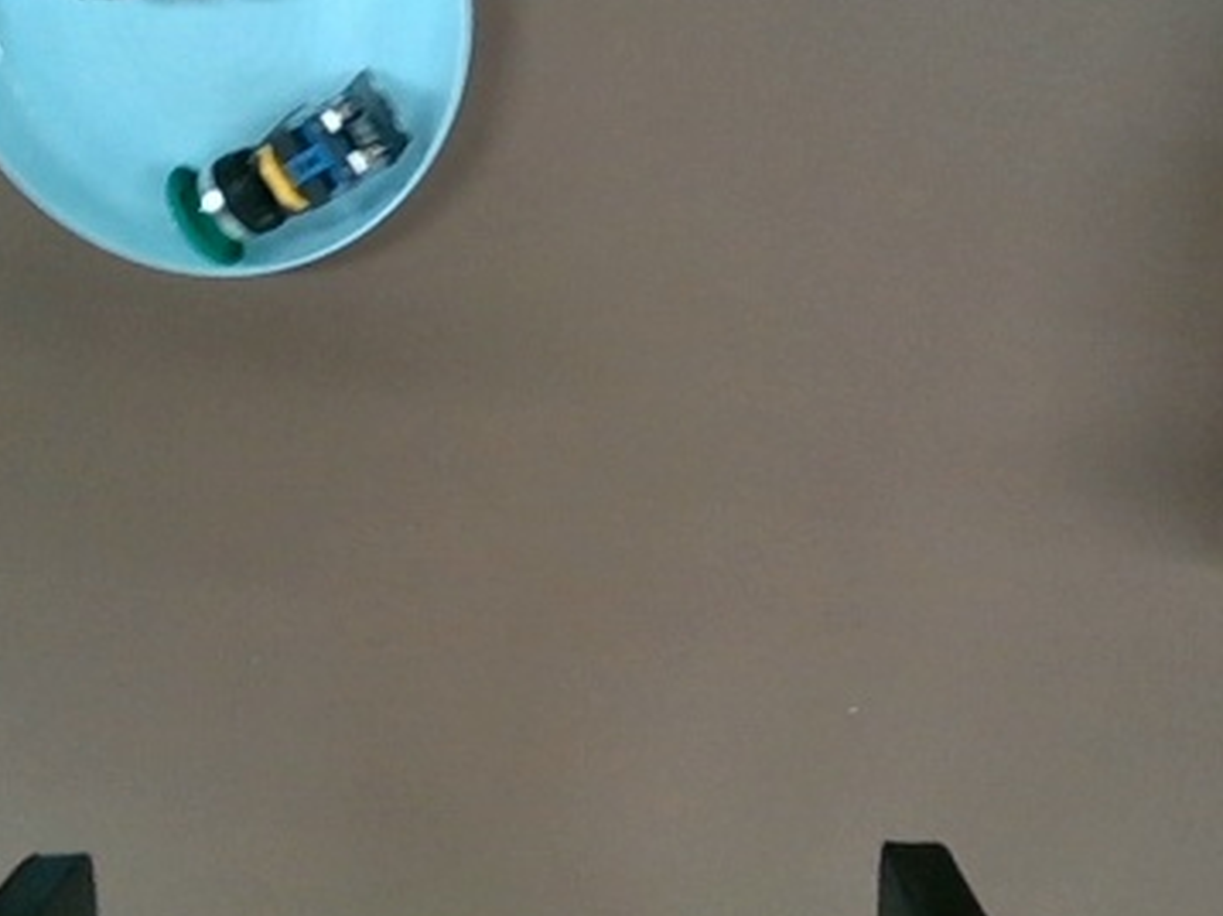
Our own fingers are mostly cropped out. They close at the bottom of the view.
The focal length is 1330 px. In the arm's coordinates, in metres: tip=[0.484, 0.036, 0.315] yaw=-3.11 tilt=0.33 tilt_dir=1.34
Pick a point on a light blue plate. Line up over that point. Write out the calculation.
Light blue plate: pixel (87, 93)
Spot straight below the gripper: (631, 182)
Offset right in the picture ~ -0.190 m
Offset up in the picture ~ 0.033 m
Picture right, in the arm's axes = (cos(yaw), sin(yaw)) = (cos(-3.11), sin(-3.11)) = (-1.000, -0.032)
Picture up, in the arm's axes = (-sin(yaw), cos(yaw)) = (0.032, -1.000)
Move = offset right * picture right + offset up * picture up = -0.190 * (-1.000, -0.032) + 0.033 * (0.032, -1.000) = (0.191, -0.027) m
Target = tip + move = (0.484, 0.036) + (0.191, -0.027) = (0.675, 0.009) m
Length of the move = sqrt(0.191**2 + (-0.027)**2) = 0.193 m
Lined up before moving (within 0.02 m)? 0.193 >= 0.02, so no
